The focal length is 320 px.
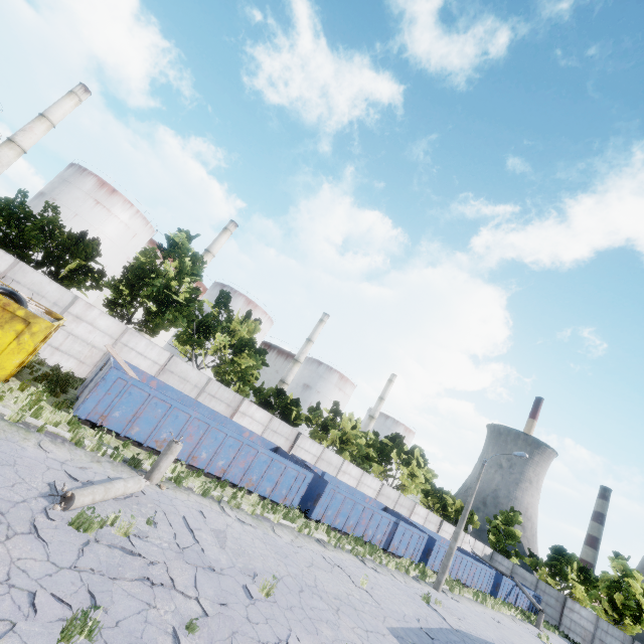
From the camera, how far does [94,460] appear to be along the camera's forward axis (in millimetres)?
10016

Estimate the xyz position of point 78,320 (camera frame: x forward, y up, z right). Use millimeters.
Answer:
(17438, 82, -13160)

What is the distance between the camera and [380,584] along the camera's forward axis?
596 inches

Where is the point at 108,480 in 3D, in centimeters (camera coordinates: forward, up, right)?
(936, -461, -622)

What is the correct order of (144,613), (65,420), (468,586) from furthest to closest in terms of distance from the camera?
(468,586)
(65,420)
(144,613)

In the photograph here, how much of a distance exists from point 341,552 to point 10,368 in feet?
52.7

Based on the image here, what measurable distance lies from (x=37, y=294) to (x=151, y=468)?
12.1 meters

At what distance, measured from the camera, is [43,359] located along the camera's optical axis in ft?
54.8

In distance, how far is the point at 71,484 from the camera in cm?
791

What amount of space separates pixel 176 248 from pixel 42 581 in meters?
20.7

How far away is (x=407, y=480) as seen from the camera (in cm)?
3788

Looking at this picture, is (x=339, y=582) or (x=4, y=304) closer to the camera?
(x=4, y=304)

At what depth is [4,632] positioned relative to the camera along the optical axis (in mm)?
4160

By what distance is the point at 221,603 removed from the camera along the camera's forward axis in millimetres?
7137

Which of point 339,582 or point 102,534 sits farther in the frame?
point 339,582

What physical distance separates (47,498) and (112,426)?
5.92 metres

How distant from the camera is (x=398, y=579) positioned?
17703 mm

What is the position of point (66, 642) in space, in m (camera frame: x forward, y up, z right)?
(4.45, -4.43, -3.52)

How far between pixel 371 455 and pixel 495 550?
27372 millimetres

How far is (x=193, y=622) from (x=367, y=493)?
89.5ft

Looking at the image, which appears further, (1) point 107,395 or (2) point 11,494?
(1) point 107,395

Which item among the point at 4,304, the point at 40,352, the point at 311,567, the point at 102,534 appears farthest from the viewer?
the point at 40,352

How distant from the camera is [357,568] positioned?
1539cm
